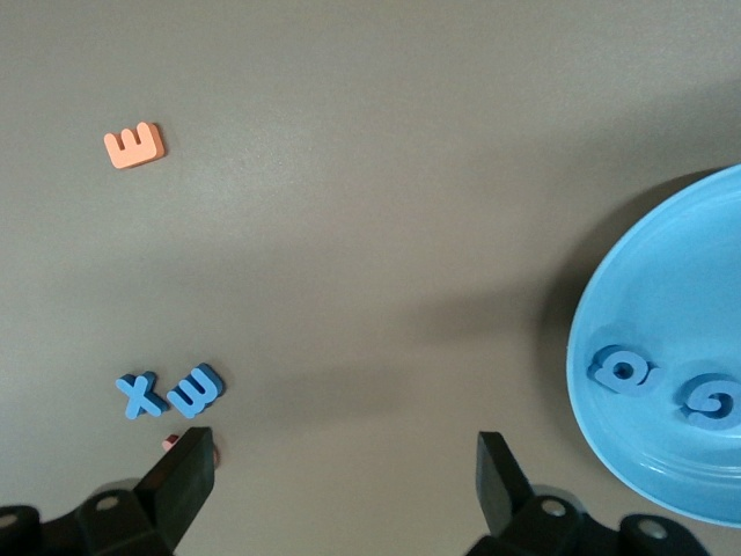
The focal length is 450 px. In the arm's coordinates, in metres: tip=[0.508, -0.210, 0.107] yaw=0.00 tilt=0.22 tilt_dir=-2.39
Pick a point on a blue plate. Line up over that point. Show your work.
Blue plate: pixel (660, 306)
Where the gripper would land: (386, 341)
Offset right in the image ~ 0.150 m
Offset up in the image ~ 0.027 m
Image right, in the arm's axes = (cos(yaw), sin(yaw)) = (cos(0.00), sin(0.00)) = (1.000, 0.000)
Image up, in the arm's axes = (-sin(yaw), cos(yaw)) = (0.000, 1.000)
Move = offset right * image right + offset up * image up = 0.150 * (1.000, 0.000) + 0.027 * (0.000, 1.000) = (0.150, 0.027) m
New position = tip + move = (0.508, -0.210) + (0.150, 0.027) = (0.658, -0.183) m
Distance to move = sqrt(0.150**2 + 0.027**2) = 0.152 m
Lined up already (within 0.02 m)? 0.152 >= 0.02, so no
